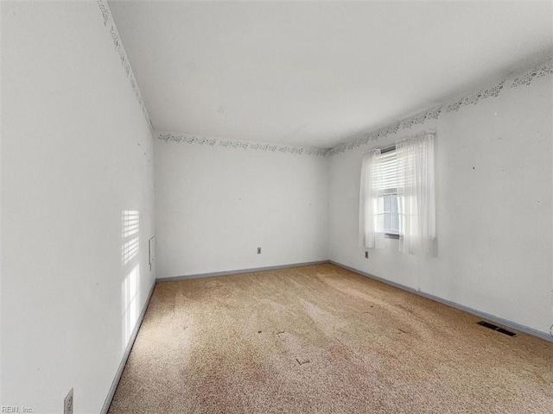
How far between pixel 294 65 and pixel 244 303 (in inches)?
99.1

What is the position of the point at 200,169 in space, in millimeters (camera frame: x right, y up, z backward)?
(-1236, 608, -3918)

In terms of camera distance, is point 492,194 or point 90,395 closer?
point 90,395

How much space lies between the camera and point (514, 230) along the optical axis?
7.29ft

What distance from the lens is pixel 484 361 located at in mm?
1761

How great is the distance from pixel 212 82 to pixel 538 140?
2909 millimetres

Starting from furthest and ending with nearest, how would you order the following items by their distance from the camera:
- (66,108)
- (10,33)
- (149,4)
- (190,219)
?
(190,219) → (149,4) → (66,108) → (10,33)

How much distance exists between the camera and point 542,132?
80.4 inches

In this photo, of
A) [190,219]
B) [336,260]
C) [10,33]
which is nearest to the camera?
[10,33]

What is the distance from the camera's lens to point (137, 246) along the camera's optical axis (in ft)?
7.39

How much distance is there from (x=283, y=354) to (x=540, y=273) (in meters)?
2.27

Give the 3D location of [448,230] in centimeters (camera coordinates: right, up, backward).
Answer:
(196, -27, -276)

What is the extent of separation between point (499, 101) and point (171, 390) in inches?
142

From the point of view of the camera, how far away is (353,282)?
11.9 ft

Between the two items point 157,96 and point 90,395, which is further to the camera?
point 157,96

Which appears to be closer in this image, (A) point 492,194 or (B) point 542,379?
(B) point 542,379

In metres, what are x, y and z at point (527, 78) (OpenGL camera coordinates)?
(2.20, 1.13, -2.12)

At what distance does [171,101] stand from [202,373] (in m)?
2.62

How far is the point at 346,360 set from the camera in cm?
178

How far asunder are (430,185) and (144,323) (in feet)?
11.4

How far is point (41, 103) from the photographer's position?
30.7 inches

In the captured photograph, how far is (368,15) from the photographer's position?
1.50m

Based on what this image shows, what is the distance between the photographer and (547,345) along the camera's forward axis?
1948 mm
